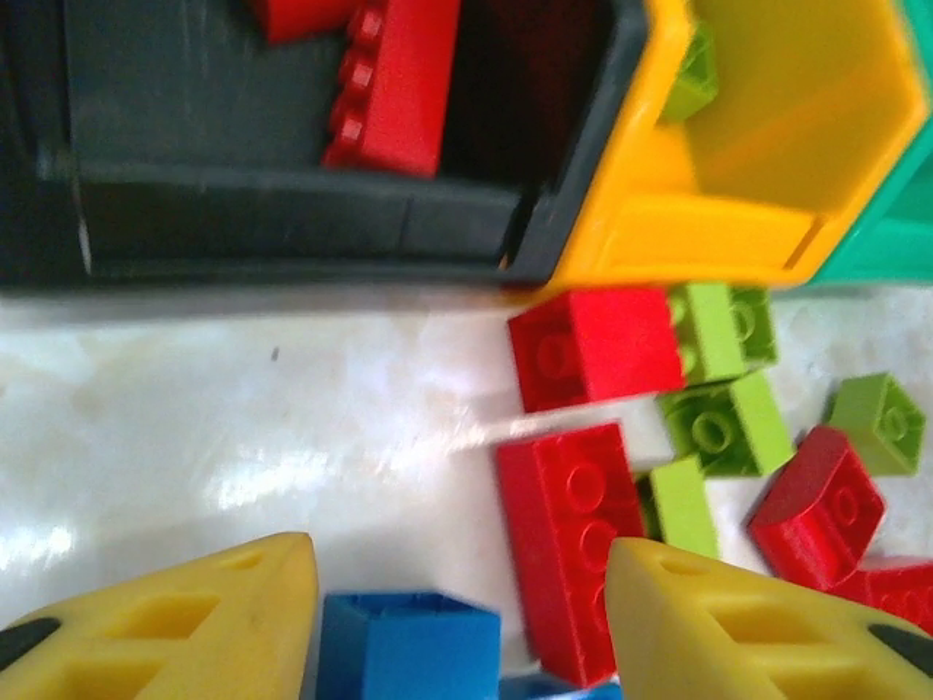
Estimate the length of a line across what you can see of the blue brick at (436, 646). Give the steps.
Actual span ≈ 4.2 cm
Opposite edges: (319, 646), (500, 646)
Apparent span = 500 - 319 = 181 px
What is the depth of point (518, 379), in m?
0.180
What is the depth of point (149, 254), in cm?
10.7
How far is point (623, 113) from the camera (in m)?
0.127
